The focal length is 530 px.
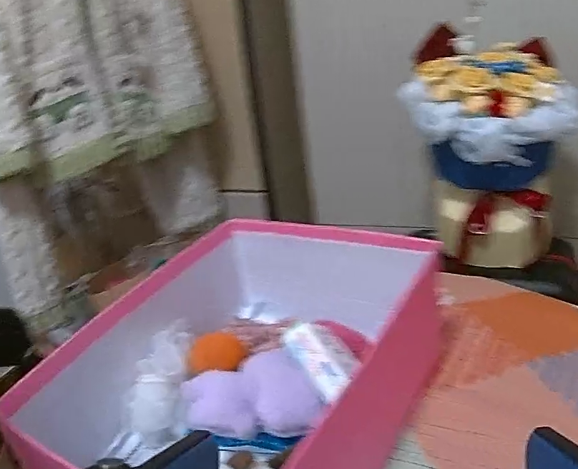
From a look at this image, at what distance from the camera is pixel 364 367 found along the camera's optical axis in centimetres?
28.1

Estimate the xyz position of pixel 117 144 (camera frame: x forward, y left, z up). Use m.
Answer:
(1.059, 0.356, 0.193)

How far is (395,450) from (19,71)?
916mm

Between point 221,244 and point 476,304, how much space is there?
0.264 m

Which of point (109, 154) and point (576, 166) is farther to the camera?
point (109, 154)

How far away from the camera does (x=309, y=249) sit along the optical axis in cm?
46.3

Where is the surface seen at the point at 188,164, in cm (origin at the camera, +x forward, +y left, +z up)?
(130.0, 24.9, 17.5)

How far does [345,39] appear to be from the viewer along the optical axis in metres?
0.987

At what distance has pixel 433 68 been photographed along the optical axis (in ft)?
2.443

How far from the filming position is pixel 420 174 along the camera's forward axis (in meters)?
1.032

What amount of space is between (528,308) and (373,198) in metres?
0.611

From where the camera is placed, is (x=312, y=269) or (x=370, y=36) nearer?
(x=312, y=269)

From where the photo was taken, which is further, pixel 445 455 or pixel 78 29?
pixel 78 29

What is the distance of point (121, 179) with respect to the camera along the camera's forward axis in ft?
4.703

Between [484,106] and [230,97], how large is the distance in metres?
0.724

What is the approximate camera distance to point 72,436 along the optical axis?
34.4 cm

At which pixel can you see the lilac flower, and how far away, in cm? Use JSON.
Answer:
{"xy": [257, 398], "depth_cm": 34.5}

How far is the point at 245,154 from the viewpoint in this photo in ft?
4.324
